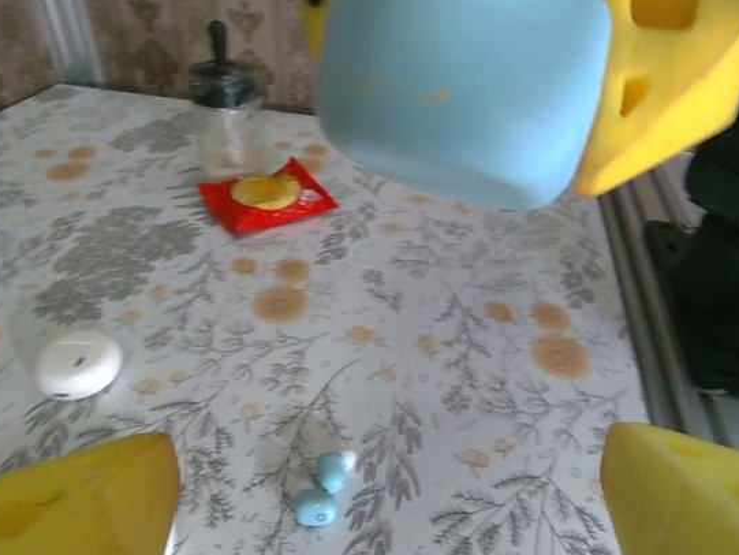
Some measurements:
Question: How much larger is the depth of the red packet located at (269, 194) than that of the spot at (738, 409)?
Answer: 0.140 m farther.

Question: I want to know how far the case located at (463, 62) is from the camera.
Answer: Around 0.059 m.

Question: dist the spot at (495, 408) to the red packet located at (269, 194)?
Answer: About 0.270 m, straight-line.

Question: How far is the spot at (400, 283) from where the picture was taken?
Answer: Looks like 0.420 m.

Question: Along the viewing direction, how far away is the spot at (600, 200)?
Answer: Maybe 0.535 m.

Question: How much greater is the camera distance to the spot at (48, 338) than to the spot at (347, 494)?
Answer: Around 0.078 m, I think.

Question: Quick one: depth of the spot at (167, 130)?
Answer: It's roughly 0.622 m from the lens.

